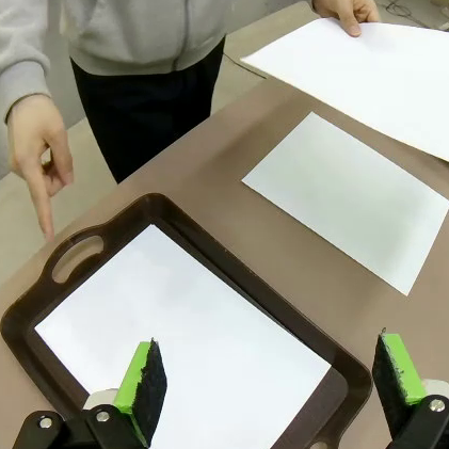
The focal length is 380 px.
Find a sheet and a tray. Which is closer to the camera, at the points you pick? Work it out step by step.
Sheet: pixel (364, 204), depth: about 58.2 cm
Tray: pixel (340, 395), depth: about 43.1 cm
Compare the depths: 43.1 < 58.2
Closer to the camera: tray
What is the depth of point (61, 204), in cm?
151.9
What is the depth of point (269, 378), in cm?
43.3
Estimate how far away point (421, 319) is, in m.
0.499
